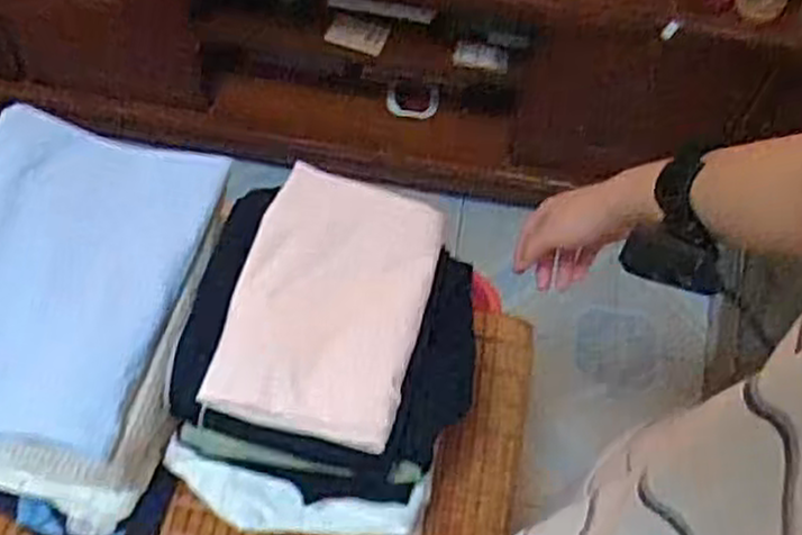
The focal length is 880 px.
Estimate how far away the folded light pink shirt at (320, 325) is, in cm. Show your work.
Edge pixels: (370, 183), (288, 432)
True span ≈ 22.1 cm
Span in the image = sqrt((370 - 288)^2 + (432 - 183)^2) = 262 px
Depth = focal length * true span / span in the image = 880 * 22.1 / 262 = 74.2 cm
